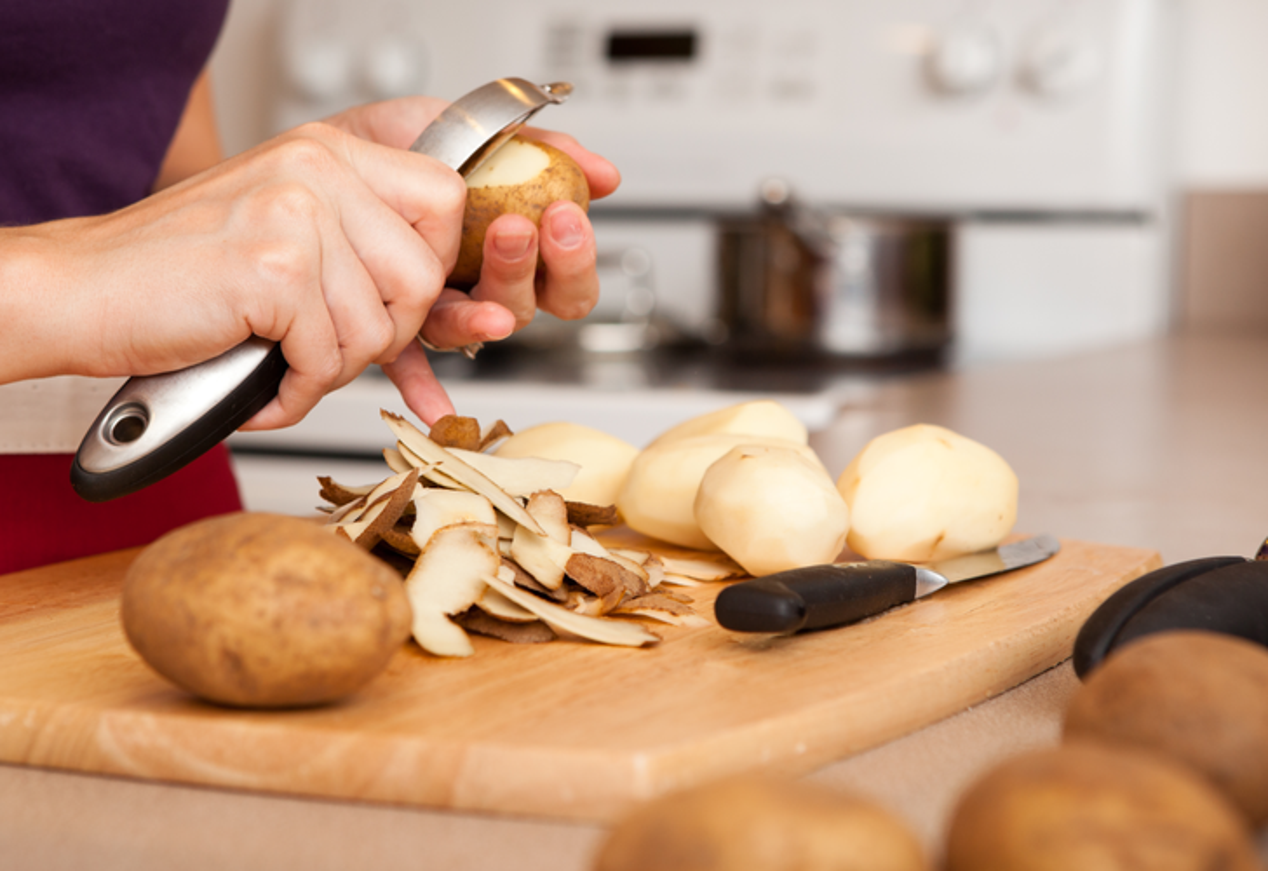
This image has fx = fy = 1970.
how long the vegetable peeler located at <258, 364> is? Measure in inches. 7.7
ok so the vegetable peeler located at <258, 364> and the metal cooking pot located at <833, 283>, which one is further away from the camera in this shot metal cooking pot
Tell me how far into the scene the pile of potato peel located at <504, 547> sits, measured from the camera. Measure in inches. 23.7
